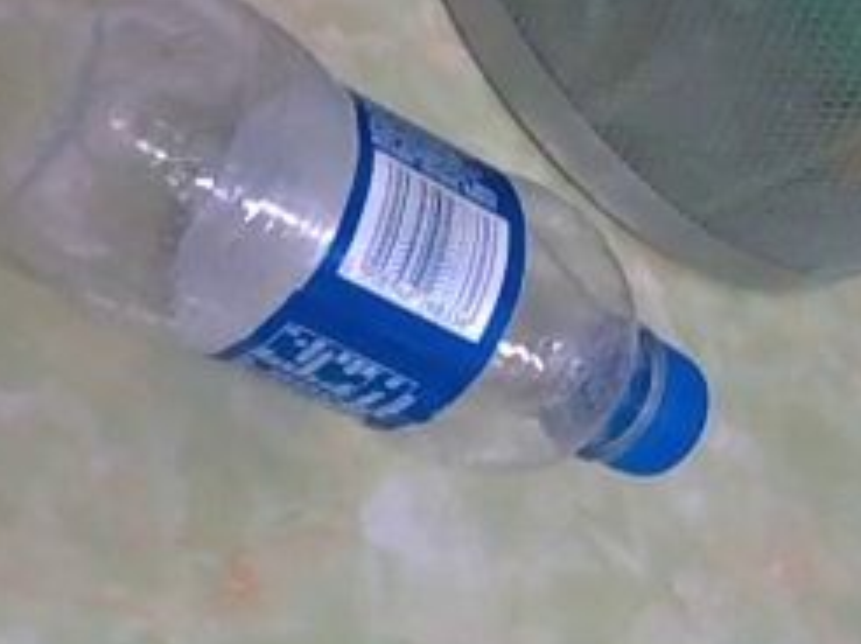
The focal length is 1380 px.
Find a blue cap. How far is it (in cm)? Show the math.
Location: (652, 432)
Edge pixels: (629, 471), (685, 355)
Span in pixels = √((685 - 629)² + (471 - 355)²) = 129 px
Real span ≈ 2.8 cm
Depth = focal length × real span / span in pixels = 1380 × 2.8 / 129 = 30.0 cm
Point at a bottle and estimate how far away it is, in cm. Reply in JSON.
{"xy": [208, 194], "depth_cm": 22.7}
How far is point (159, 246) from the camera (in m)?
0.228
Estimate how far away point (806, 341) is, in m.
0.397
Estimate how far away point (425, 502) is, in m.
0.295
